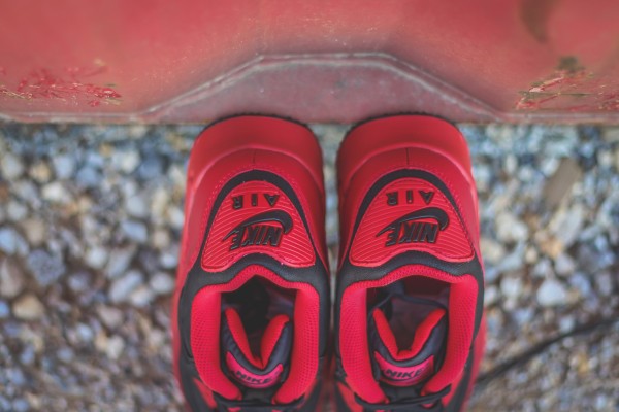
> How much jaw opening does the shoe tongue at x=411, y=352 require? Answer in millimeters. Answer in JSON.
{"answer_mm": 52}
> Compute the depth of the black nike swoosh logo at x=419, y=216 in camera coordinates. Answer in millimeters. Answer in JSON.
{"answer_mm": 549}
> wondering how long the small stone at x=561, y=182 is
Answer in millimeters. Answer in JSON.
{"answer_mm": 40}
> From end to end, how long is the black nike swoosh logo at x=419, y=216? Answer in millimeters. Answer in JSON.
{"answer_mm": 43}
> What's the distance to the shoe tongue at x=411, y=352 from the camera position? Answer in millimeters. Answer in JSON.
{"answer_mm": 551}
